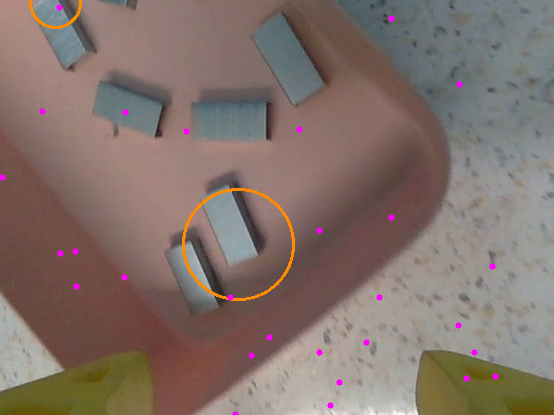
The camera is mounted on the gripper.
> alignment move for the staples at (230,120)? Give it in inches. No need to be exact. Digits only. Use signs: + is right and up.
[-1, 1]
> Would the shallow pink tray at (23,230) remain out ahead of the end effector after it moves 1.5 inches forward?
Yes.
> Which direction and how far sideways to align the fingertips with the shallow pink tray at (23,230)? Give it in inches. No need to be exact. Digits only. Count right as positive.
-4
